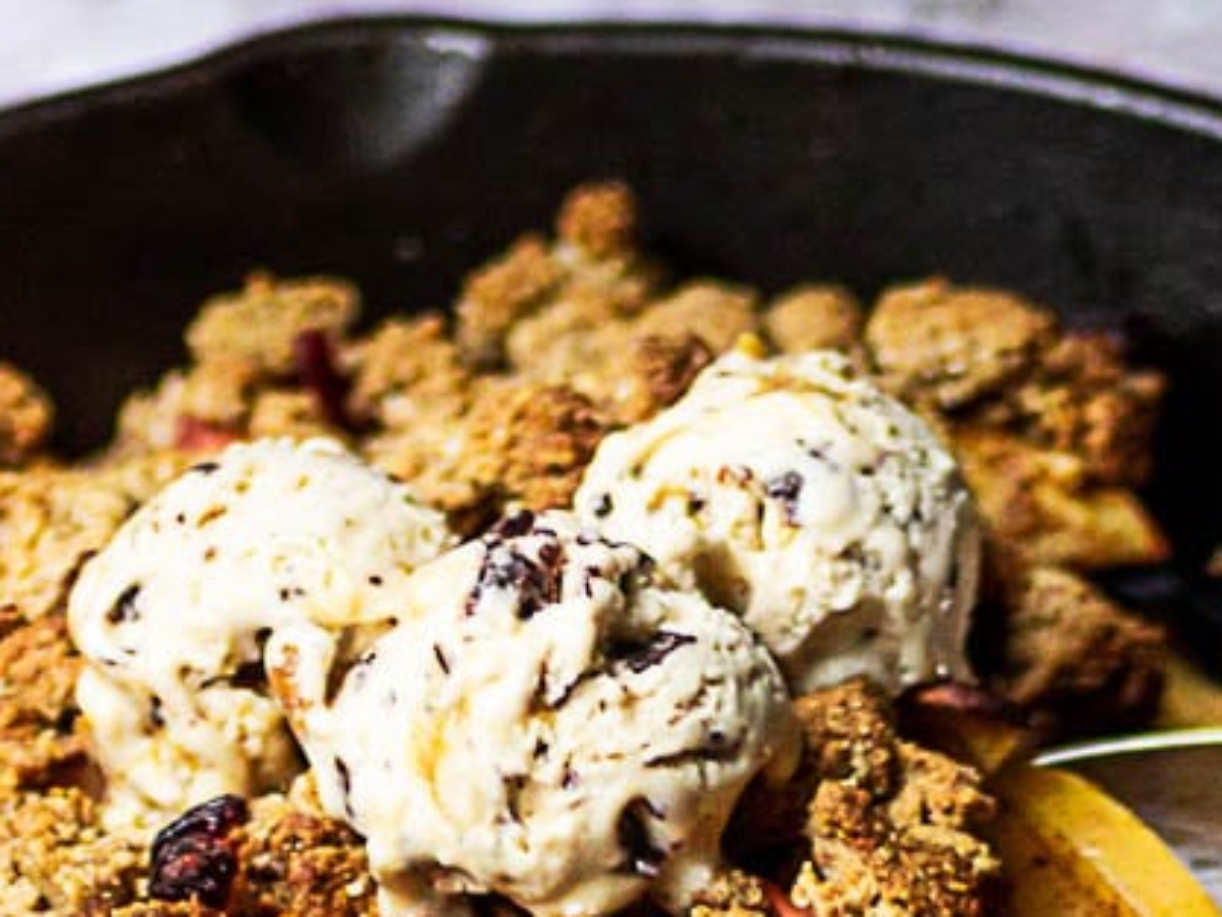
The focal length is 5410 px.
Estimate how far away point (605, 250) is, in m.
0.681
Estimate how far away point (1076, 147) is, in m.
0.676
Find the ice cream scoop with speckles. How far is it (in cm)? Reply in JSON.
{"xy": [543, 730], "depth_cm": 54.8}
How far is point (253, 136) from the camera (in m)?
0.681
